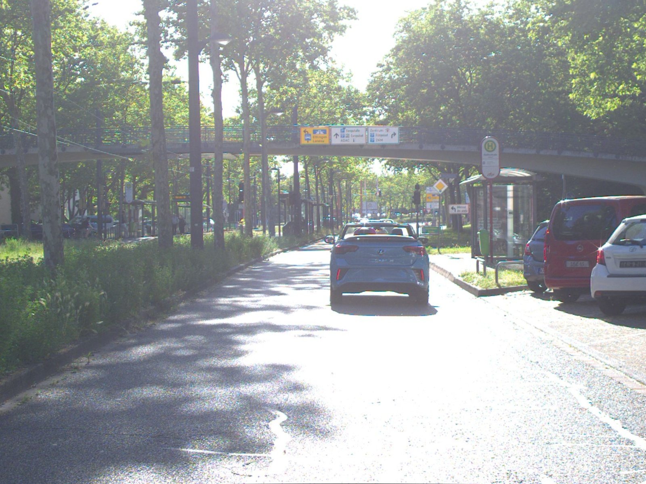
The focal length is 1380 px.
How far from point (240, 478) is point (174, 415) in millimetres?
2901

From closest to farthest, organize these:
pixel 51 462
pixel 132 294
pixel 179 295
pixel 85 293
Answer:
pixel 51 462 → pixel 85 293 → pixel 132 294 → pixel 179 295

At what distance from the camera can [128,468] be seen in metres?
8.57

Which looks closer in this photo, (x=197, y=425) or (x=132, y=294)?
(x=197, y=425)

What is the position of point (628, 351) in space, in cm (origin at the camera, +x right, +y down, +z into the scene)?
(349, 125, 1579)

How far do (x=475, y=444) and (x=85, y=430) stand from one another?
2.82 m

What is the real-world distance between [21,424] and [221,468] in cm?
225

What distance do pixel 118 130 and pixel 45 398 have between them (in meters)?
67.1

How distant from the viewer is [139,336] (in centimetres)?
1750

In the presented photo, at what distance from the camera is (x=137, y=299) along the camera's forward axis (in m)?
18.8

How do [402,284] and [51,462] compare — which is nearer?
[51,462]

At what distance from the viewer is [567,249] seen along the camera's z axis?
23413 mm

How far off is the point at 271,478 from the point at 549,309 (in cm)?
1552

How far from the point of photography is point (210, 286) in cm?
2687

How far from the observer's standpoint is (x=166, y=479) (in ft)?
26.9

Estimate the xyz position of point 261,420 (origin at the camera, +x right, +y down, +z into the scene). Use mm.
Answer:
(-473, 1354, 10548)

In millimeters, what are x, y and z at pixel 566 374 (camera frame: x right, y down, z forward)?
(2462, 1335, 13943)

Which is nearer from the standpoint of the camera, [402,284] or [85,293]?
[85,293]

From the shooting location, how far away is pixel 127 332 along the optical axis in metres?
17.1

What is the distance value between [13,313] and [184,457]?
339 centimetres

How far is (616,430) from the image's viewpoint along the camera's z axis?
10.1 meters

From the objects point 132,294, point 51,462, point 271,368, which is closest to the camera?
point 51,462

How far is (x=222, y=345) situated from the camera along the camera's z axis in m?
16.6
